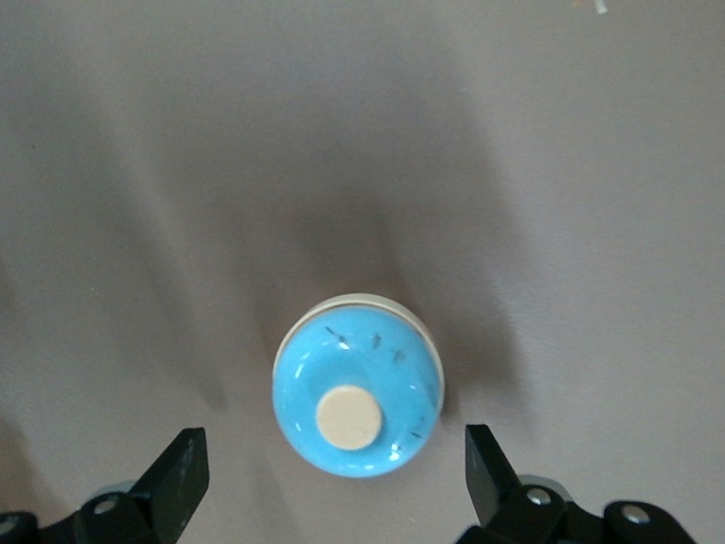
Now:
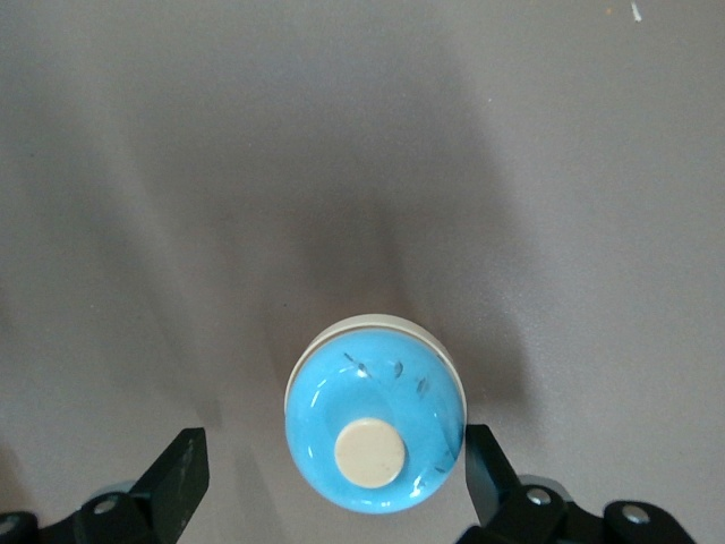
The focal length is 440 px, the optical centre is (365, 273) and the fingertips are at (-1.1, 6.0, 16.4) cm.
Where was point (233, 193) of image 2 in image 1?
[234, 185]
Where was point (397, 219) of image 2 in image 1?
[392, 214]
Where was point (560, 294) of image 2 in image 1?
[552, 286]
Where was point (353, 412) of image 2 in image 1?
[334, 380]
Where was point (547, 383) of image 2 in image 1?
[537, 370]
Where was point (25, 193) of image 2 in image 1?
[29, 181]
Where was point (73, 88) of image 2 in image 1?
[72, 83]
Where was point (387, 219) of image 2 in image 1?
[383, 214]
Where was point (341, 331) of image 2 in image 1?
[325, 308]
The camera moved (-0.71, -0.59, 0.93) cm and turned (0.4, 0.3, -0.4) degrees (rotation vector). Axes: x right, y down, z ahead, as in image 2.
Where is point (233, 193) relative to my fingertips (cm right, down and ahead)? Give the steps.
In image 1: (234, 185)
Lens distortion: small
With the camera's turn undone = (234, 185) rotated by (-0.4, -0.3, 0.4) degrees = (232, 187)
Shift in y = 187 - 193 = -6 px, too small to triangulate
Depth: about 15.9 cm
Right of the camera = (x - centre x) * depth / focal length = (233 - 365) * 15.9 / 440 = -4.8 cm
Down from the camera = (y - centre y) * depth / focal length = (193 - 273) * 15.9 / 440 = -2.9 cm
From the fingertips = (right, down, depth) - fingertips = (-4.8, -2.9, 15.9) - (-1.1, 6.0, 16.4) = (-3.7, -8.9, -0.5) cm
Would the fingertips close on that exact spot? no
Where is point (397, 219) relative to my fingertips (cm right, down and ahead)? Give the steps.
In image 1: (392, 214)
Lens distortion: small
With the camera's turn undone = (392, 214) rotated by (-0.4, -0.3, 0.4) degrees = (390, 217)
Shift in x = 390 - 397 = -7 px, too small to triangulate
Depth: about 15.5 cm
Right of the camera = (x - centre x) * depth / focal length = (397 - 365) * 15.5 / 440 = 1.1 cm
Down from the camera = (y - centre y) * depth / focal length = (219 - 273) * 15.5 / 440 = -1.9 cm
From the fingertips = (right, down, depth) - fingertips = (1.1, -1.9, 15.5) - (-1.1, 6.0, 16.4) = (2.2, -7.9, -0.9) cm
Would the fingertips close on that exact spot? no
